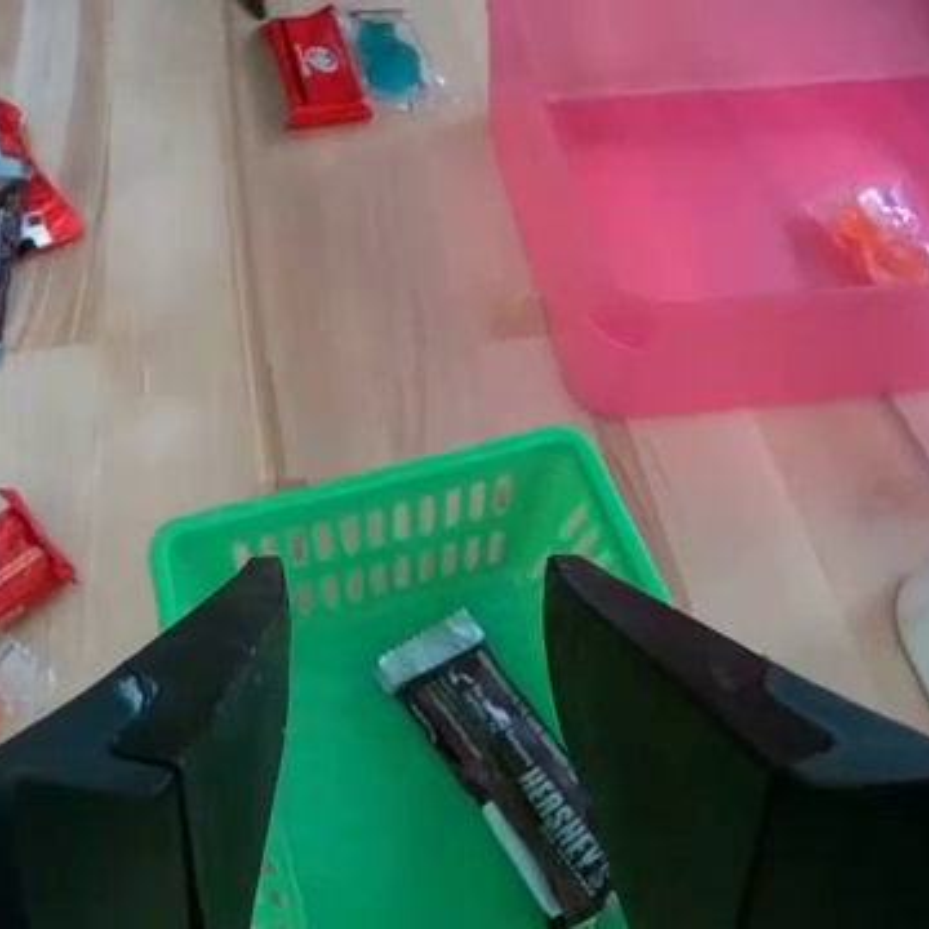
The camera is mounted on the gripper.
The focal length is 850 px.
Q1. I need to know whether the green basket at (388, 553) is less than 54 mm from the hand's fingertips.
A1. No.

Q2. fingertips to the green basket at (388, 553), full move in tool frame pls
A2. 2 mm to the left, 48 mm down, 110 mm forward.

